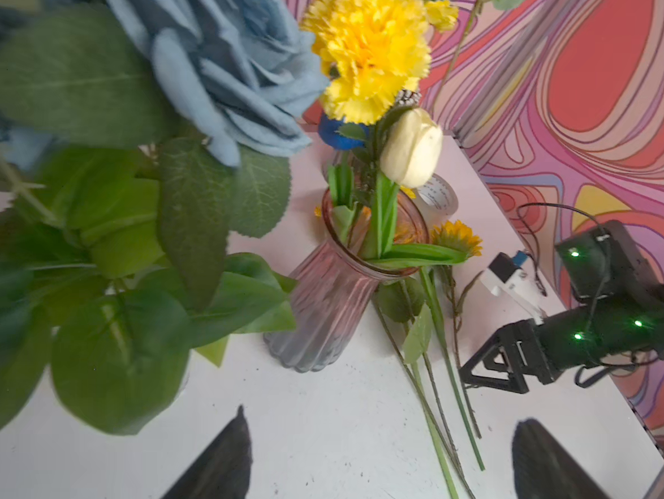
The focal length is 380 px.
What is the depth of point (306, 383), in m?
0.427
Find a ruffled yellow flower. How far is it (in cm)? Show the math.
Location: (368, 21)
Edge pixels: (307, 13), (421, 78)
Size in the image = sqrt((421 - 307)^2 + (78 - 13)^2) = 131 px
Actual size ≈ 6.2 cm
Depth = focal length * actual size / size in the image = 380 * 6.2 / 131 = 18.0 cm
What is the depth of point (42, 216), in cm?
12.7
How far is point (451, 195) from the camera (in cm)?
69.6
